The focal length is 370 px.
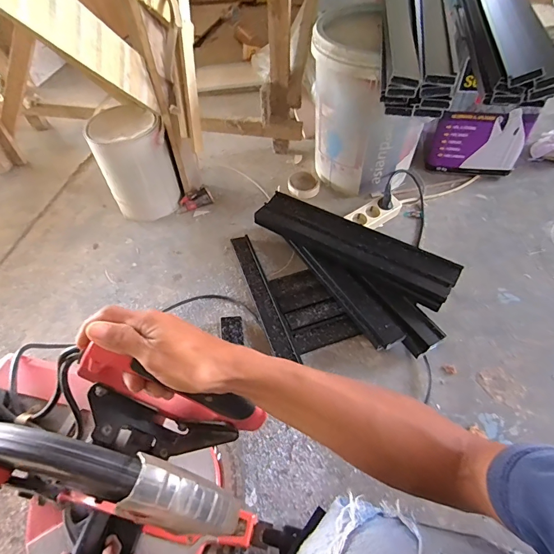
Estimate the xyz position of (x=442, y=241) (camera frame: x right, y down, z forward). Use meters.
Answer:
(0.399, -0.086, 0.903)

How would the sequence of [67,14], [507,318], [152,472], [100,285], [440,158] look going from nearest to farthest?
[152,472] < [67,14] < [507,318] < [100,285] < [440,158]

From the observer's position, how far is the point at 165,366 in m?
0.308

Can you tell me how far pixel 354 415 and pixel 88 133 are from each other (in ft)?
2.729

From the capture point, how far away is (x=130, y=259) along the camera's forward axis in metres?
0.910

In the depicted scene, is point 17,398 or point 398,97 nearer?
point 17,398

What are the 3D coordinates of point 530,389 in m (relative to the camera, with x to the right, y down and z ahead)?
(0.461, 0.205, 0.679)

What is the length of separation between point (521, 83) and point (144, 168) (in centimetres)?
75.2

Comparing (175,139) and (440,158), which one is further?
(440,158)

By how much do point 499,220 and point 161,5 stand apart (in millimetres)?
889

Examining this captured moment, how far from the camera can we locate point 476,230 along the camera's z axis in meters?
0.920

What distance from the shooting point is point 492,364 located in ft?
2.343

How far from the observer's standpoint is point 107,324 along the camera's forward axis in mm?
327

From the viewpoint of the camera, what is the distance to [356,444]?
0.338 meters

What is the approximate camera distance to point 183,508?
309 mm

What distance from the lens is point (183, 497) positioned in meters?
0.311

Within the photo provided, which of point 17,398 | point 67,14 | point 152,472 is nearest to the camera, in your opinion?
point 152,472

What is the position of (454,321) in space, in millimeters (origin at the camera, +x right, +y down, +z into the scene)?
(372, 93, 783)

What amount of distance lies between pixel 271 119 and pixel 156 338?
0.872m

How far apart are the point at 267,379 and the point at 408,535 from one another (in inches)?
6.03

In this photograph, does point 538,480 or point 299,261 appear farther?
point 299,261

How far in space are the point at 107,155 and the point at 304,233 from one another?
468 millimetres

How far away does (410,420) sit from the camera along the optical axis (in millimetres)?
335
